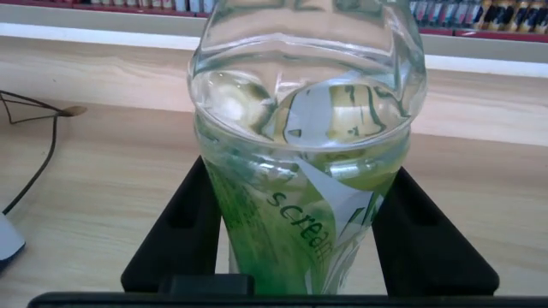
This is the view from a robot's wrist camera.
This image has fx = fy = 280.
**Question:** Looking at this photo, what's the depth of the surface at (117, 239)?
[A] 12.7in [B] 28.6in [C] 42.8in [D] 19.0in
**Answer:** A

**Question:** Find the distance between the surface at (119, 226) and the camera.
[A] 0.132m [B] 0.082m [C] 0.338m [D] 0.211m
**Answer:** C

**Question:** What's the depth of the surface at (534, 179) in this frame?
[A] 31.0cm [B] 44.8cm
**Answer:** B

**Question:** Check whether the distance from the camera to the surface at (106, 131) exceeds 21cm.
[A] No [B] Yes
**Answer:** B

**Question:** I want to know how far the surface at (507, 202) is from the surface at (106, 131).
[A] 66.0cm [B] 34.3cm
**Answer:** A

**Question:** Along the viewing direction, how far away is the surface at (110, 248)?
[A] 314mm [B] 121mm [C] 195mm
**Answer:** A

